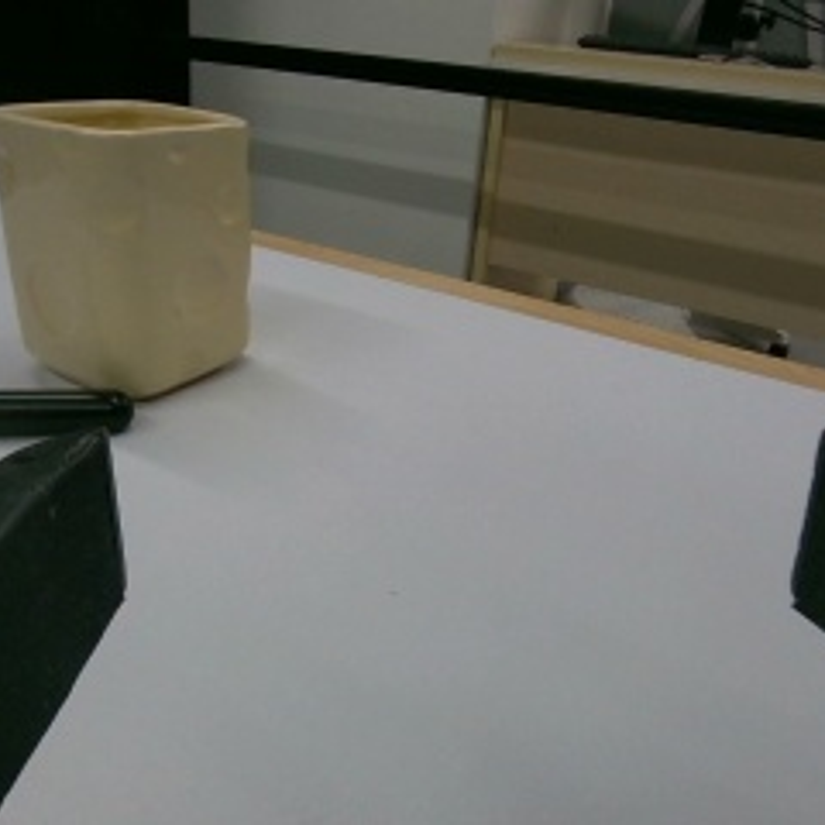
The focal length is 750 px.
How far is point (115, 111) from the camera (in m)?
0.336
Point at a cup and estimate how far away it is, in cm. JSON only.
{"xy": [122, 170], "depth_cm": 26.5}
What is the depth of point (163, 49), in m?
1.388
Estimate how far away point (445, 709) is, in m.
0.187
